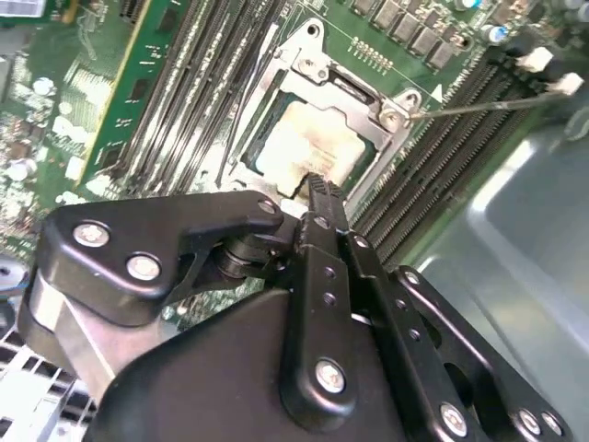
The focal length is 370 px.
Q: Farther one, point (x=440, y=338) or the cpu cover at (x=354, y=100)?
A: The cpu cover at (x=354, y=100)
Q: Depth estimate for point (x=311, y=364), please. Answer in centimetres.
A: 6.3 cm
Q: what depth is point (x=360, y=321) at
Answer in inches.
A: 3.7 in
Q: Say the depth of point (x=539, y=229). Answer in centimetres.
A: 15.9 cm
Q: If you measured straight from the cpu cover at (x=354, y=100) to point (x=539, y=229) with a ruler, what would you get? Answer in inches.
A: 3.9 in
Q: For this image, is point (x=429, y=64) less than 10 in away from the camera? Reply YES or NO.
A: YES
